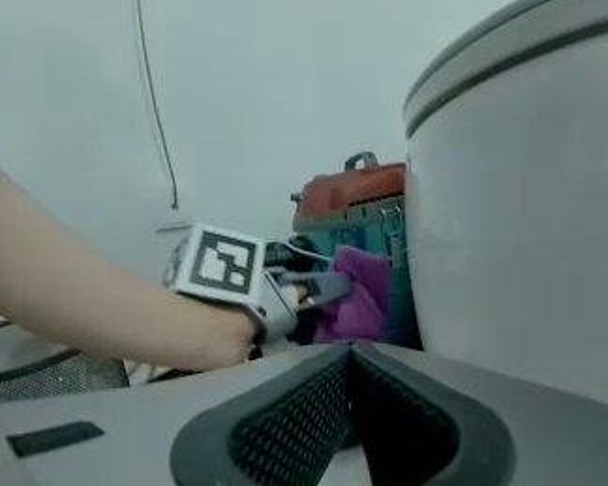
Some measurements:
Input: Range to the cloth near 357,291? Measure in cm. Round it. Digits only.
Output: 34
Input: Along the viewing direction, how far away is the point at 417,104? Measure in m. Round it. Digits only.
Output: 0.16
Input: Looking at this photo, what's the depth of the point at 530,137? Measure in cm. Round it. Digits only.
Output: 9
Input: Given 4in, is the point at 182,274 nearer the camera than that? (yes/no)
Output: No.
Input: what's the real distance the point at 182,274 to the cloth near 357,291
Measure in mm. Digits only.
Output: 197
